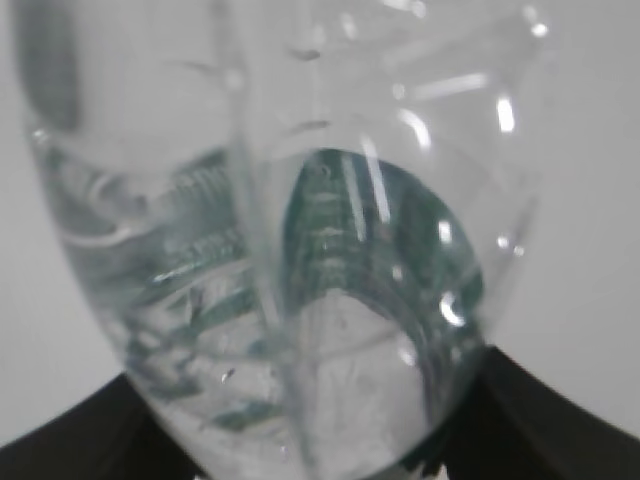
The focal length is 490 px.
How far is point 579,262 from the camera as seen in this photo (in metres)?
0.263

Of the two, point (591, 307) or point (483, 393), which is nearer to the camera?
point (483, 393)

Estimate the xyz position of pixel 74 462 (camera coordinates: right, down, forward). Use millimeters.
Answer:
(-31, 30, 61)

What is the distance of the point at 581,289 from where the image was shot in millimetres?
260

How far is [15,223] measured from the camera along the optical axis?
1.025ft

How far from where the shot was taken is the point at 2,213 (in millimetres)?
301

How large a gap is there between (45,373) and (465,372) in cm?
32.5

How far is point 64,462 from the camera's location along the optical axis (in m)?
0.061

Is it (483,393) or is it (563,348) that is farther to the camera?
(563,348)

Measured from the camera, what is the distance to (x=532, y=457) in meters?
0.064

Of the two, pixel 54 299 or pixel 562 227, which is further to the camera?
pixel 54 299

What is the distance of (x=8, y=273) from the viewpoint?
0.301 meters

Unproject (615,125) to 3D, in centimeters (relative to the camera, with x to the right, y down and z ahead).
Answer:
(15.8, -5.2, 26.7)

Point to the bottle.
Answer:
(291, 281)

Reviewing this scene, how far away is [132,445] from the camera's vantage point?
6.7cm

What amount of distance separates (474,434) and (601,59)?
0.874 feet

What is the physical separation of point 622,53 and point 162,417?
0.301 metres

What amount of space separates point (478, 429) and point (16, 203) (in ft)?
1.056
